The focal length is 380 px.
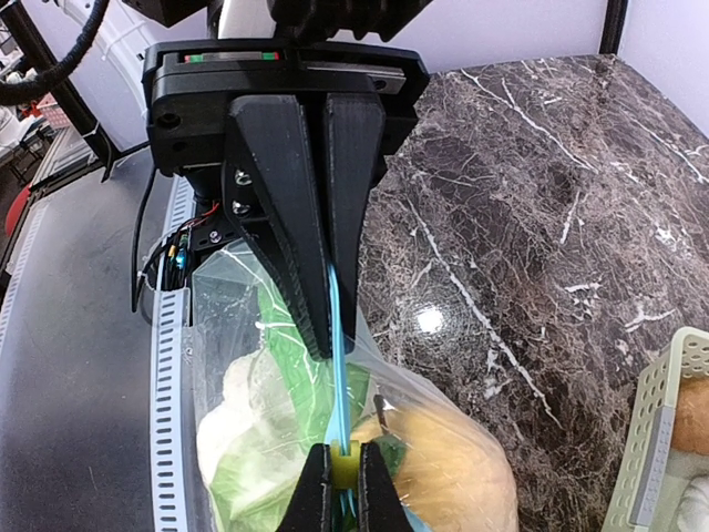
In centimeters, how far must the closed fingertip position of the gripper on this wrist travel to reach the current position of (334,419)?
1.2

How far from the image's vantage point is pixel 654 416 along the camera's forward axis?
18.4 centimetres

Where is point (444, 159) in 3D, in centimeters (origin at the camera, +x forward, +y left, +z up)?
(44.0, -12.3, 13.1)

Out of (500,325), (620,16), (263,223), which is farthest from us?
(620,16)

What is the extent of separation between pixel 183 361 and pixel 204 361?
2.7 centimetres

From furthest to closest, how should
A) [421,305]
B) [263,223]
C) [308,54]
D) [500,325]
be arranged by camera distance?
[421,305] → [500,325] → [263,223] → [308,54]

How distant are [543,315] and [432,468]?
0.888ft

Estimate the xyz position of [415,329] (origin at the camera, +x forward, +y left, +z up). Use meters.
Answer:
(0.333, -0.065, -0.056)

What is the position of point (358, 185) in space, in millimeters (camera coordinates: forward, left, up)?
(109, -4, 24)

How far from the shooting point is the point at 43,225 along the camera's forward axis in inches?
21.97

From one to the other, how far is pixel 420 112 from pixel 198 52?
0.46m

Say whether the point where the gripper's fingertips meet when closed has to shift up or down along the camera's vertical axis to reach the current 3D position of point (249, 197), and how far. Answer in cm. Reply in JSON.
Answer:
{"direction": "up", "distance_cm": 7.6}

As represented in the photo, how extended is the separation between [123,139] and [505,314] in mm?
673

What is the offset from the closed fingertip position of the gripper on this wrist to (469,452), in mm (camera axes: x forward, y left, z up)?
(3, -36, -2)

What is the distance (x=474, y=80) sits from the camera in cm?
52.7

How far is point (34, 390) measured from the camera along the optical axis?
368 mm

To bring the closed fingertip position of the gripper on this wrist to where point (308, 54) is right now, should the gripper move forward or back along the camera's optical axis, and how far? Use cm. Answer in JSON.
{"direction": "forward", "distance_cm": 1.8}

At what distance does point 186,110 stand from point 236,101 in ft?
0.05

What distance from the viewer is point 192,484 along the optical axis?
0.938 feet

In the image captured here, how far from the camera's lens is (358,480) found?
0.08 m

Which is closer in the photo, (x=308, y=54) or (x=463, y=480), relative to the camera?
(x=463, y=480)

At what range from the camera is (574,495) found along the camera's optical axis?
0.23 meters

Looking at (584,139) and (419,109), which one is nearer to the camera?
(584,139)

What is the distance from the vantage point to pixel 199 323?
37.6 cm

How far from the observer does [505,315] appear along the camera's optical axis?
1.055 ft

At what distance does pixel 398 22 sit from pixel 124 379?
0.42 metres
